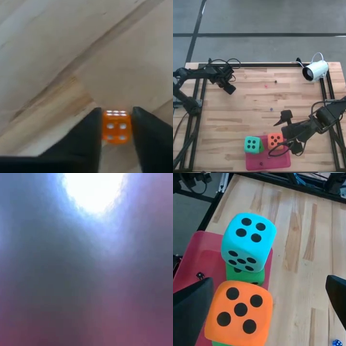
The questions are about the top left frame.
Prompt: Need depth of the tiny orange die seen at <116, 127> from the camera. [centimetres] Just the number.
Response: 10.0

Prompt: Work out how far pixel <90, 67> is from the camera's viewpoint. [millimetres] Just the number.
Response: 105

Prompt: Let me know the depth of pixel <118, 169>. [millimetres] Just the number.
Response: 115

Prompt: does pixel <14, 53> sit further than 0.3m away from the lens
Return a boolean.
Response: false

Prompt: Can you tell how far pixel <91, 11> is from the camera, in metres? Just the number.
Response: 0.099

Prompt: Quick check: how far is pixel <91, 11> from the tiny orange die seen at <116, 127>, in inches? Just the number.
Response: 2.4

